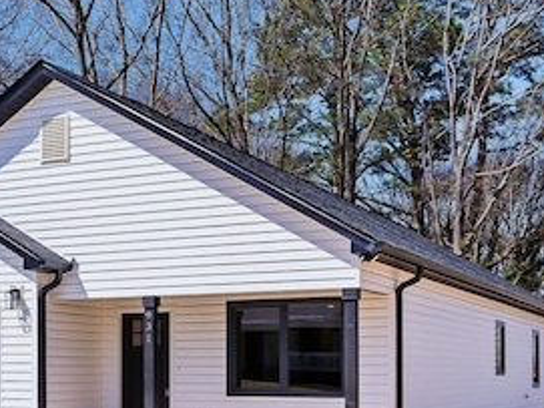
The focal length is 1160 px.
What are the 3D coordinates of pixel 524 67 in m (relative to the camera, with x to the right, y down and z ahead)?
(7.98, -4.33, 37.38)

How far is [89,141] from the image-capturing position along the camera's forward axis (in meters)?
16.8

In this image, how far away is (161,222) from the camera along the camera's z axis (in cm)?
1610

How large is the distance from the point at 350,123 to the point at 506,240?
9.30m

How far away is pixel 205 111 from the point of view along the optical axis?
36.0 meters

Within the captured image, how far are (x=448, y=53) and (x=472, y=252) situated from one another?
23.5 feet

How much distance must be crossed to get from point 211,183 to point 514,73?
78.1 ft

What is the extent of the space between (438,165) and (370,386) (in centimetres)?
2335

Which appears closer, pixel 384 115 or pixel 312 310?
pixel 312 310

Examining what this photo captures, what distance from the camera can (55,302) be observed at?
54.3 feet

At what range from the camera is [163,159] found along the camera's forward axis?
16.2m

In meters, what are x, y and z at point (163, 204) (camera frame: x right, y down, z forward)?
(-1.51, 0.00, 16.08)

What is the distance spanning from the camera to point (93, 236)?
1655 centimetres

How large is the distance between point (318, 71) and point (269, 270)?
2104cm

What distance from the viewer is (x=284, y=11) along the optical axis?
35.3 metres

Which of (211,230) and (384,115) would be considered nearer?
(211,230)

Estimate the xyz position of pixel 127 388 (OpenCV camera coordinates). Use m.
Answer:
(-2.18, 2.79, 17.51)

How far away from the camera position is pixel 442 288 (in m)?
18.1

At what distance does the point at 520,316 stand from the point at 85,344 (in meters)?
11.5

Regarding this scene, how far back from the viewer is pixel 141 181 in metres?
16.3

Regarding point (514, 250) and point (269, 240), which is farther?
point (514, 250)
